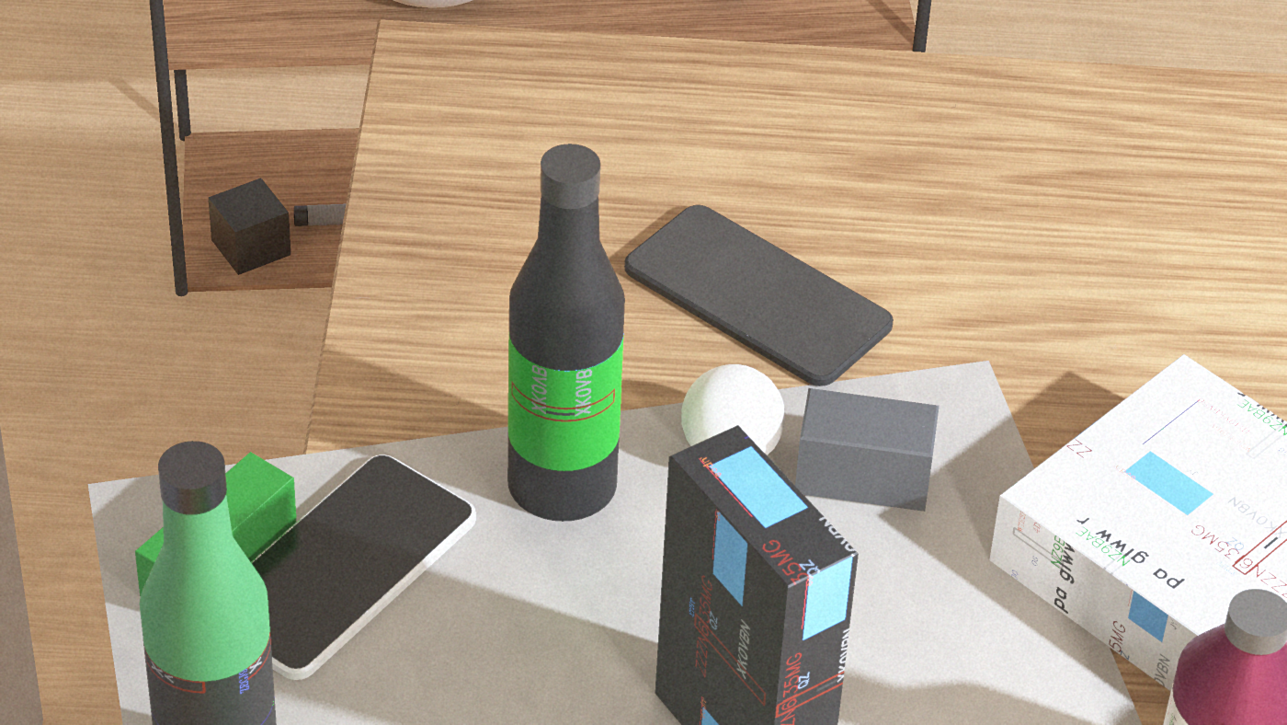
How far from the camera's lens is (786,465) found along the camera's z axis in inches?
71.70

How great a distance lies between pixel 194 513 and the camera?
4.891 feet

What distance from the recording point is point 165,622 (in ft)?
5.029

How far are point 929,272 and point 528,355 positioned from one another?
1.071ft

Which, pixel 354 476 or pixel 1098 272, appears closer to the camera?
pixel 354 476

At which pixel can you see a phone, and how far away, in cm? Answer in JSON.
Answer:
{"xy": [759, 294], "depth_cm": 190.5}

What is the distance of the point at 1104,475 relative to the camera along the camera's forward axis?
1751mm

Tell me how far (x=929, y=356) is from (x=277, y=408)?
1097mm

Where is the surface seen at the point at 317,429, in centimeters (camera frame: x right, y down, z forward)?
(-18.0, 3.7, 182.8)

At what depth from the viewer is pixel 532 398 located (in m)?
1.726

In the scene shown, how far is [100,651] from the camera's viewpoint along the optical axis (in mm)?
2669

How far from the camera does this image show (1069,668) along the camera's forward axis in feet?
5.658

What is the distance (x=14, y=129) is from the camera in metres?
3.118

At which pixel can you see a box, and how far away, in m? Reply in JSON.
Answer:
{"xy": [749, 592], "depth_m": 1.557}

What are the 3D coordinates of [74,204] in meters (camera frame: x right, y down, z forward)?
(-0.524, -0.145, 3.046)

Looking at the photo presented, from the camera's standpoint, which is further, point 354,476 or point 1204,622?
point 354,476

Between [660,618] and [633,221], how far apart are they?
14.46 inches

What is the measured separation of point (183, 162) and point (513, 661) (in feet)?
4.808

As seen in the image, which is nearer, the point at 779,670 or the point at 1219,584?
the point at 779,670
